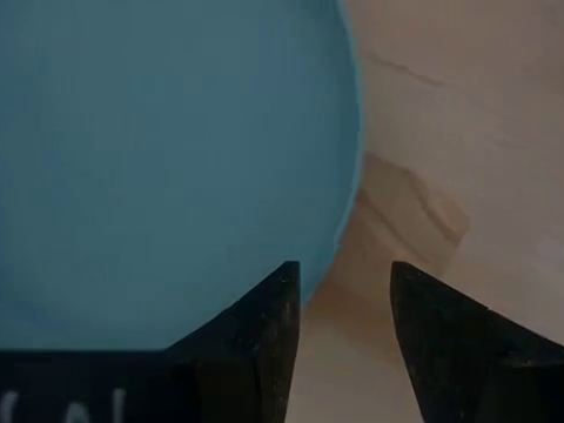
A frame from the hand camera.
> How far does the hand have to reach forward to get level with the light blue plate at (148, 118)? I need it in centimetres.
4 cm or so.
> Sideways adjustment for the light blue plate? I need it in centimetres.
Approximately 7 cm to the left.
